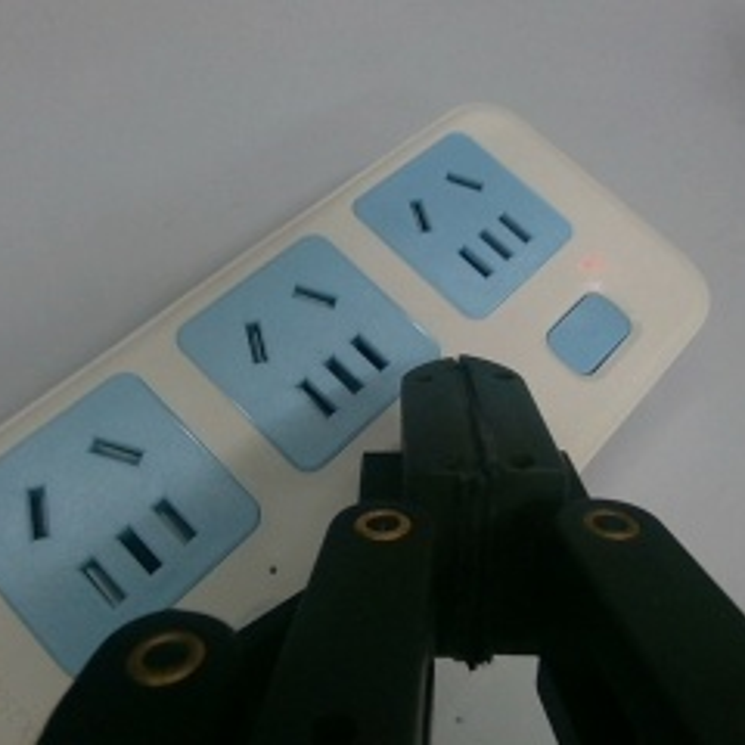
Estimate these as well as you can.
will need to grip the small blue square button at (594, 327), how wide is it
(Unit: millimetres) 11 mm
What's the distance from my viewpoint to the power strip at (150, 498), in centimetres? 10.2 cm
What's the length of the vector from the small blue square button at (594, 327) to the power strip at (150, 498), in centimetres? 8.5 cm
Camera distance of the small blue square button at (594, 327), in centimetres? 12.9 cm
